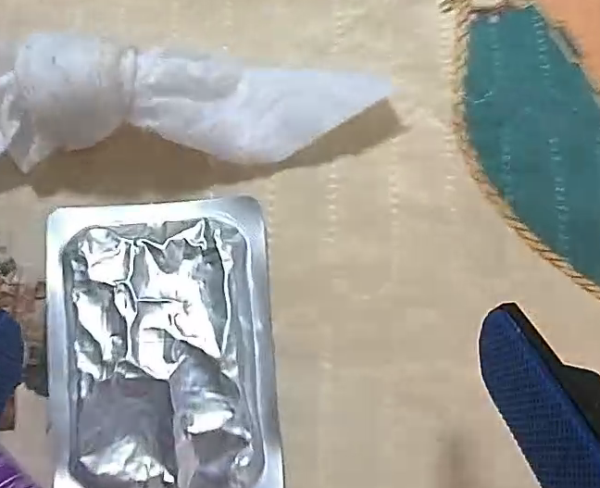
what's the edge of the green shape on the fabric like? tan, rope-like stitched trim
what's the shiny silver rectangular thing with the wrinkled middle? a foil pack, like a blister pack
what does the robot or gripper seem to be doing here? it may be about to pick up one of the things lying on the fabric, but it isn't holding anything yet.
Depth reading at the surface at [123, 87]? about 14.9cm
